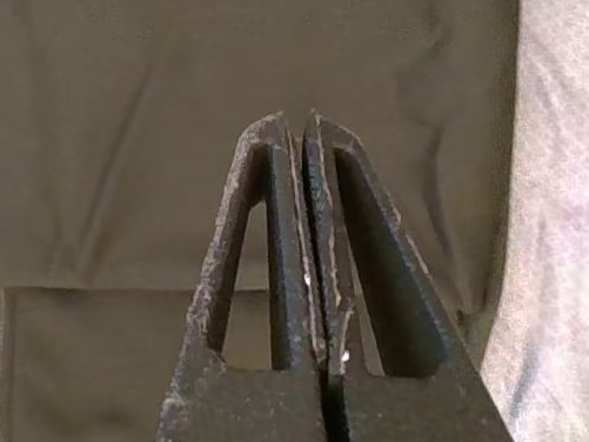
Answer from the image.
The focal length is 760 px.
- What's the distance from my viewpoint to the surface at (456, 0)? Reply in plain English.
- The camera is separated from the surface at (456, 0) by 15.3 inches.
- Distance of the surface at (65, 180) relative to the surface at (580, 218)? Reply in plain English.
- The vector from the surface at (580, 218) to the surface at (65, 180) has a length of 11.4 inches.
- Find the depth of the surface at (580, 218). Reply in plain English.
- The camera is separated from the surface at (580, 218) by 17.4 inches.
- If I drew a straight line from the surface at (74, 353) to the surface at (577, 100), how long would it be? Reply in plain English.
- The segment joining the surface at (74, 353) and the surface at (577, 100) has a length of 12.6 inches.
